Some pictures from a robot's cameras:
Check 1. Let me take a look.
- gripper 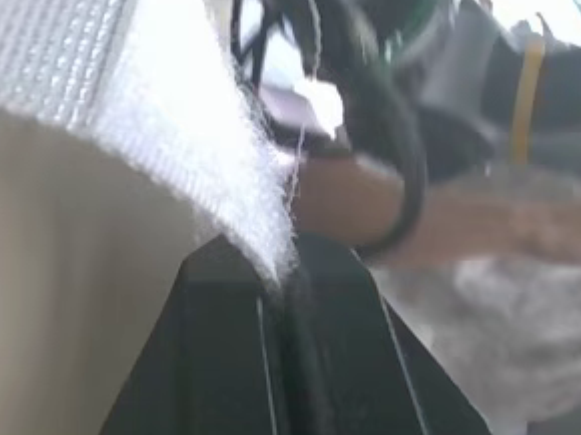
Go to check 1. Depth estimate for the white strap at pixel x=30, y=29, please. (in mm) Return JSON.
{"value_mm": 71}

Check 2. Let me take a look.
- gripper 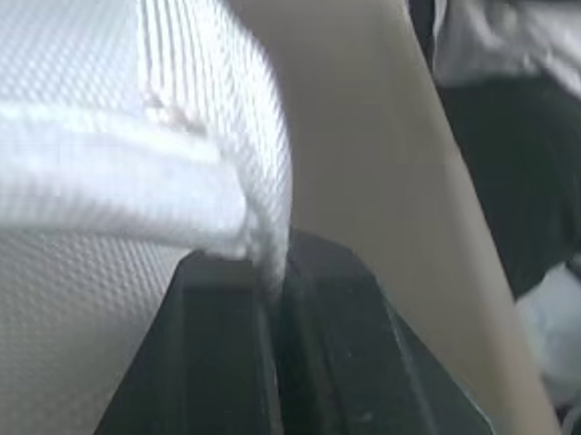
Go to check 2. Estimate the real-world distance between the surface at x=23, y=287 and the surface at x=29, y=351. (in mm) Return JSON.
{"value_mm": 7}

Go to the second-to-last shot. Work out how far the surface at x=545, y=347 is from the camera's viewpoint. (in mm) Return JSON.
{"value_mm": 895}

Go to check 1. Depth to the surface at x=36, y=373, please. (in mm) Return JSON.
{"value_mm": 224}

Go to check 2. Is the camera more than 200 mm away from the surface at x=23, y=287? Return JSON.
{"value": false}

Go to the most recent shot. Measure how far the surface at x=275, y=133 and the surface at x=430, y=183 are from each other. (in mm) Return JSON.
{"value_mm": 204}

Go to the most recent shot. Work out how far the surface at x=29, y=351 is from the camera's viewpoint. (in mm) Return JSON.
{"value_mm": 88}

